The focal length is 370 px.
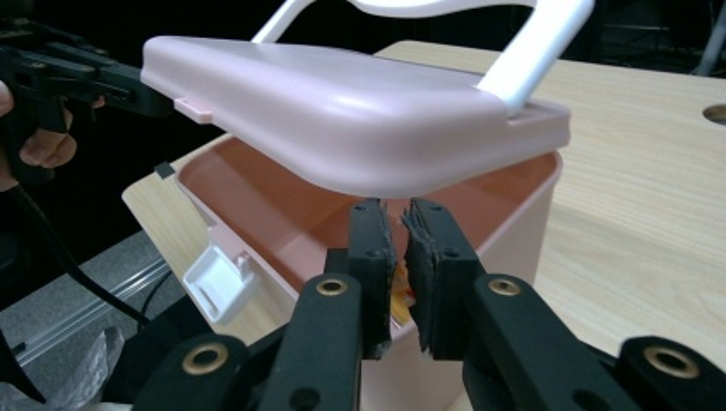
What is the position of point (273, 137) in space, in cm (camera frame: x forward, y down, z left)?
(13.0, -2.3, 3.1)

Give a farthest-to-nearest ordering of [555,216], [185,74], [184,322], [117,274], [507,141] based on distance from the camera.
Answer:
[117,274] → [184,322] → [555,216] → [185,74] → [507,141]

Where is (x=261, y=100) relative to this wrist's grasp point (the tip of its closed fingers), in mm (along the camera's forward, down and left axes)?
(20, -44, 45)

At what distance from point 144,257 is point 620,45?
2.394 m

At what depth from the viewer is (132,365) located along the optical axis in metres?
0.369

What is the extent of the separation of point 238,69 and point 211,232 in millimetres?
96

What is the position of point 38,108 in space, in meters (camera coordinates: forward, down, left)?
(0.233, -0.061, 0.204)

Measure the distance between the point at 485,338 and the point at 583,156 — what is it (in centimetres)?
39.0

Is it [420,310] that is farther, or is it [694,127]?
[694,127]

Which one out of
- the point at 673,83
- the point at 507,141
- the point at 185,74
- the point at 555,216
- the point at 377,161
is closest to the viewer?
the point at 377,161

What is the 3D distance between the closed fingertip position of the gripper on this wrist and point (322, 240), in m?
0.256

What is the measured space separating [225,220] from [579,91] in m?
0.464

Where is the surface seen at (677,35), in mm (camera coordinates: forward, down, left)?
(1662, -763, -1414)

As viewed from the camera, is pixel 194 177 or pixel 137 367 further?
pixel 137 367

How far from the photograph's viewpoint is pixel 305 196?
14.15 inches

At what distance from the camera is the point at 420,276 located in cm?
8.5

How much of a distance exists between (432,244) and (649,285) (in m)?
0.269

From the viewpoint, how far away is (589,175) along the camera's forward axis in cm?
36.2

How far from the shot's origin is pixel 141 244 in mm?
1421

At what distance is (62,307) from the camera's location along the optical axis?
48.82 inches

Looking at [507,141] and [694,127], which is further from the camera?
[694,127]

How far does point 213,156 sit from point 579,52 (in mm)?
1823

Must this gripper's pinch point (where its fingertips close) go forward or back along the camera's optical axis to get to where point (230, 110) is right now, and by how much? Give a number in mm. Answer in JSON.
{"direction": "forward", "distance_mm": 38}

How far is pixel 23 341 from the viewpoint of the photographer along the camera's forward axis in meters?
1.160

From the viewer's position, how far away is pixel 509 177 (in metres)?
0.231

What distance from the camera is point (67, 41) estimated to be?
10.06 inches

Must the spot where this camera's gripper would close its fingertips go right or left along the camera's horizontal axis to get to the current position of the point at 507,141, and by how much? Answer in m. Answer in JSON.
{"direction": "right", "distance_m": 0.036}
